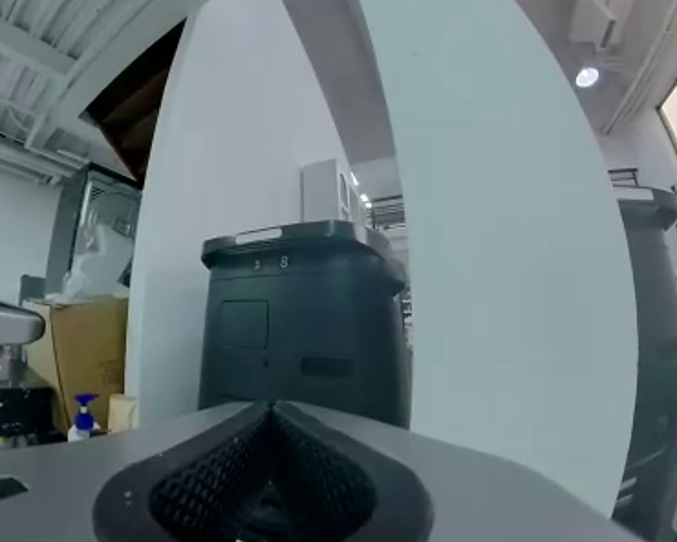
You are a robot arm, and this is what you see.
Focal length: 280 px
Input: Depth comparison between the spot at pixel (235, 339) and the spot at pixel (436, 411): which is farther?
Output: The spot at pixel (235, 339) is further away.
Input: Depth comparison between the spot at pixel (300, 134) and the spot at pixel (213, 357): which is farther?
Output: The spot at pixel (300, 134) is further away.
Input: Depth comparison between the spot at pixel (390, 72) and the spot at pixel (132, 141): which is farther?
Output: The spot at pixel (132, 141) is further away.
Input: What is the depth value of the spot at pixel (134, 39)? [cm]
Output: Approximately 104.9 centimetres.
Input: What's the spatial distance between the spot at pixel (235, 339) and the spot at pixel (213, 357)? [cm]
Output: It comes to 10.0 centimetres.
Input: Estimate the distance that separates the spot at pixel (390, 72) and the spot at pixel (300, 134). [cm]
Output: I get 198.9 centimetres.
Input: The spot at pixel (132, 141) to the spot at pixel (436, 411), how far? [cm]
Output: Roughly 275.5 centimetres in a straight line.
